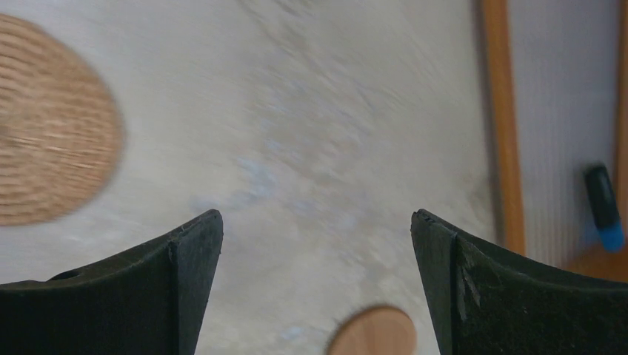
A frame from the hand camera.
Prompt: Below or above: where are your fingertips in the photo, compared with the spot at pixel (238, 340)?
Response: above

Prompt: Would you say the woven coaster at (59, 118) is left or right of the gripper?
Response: left

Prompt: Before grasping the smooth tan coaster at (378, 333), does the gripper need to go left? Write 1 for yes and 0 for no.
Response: 0

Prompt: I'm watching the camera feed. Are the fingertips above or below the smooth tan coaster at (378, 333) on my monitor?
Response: above

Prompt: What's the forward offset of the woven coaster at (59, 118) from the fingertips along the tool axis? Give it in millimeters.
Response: 45 mm

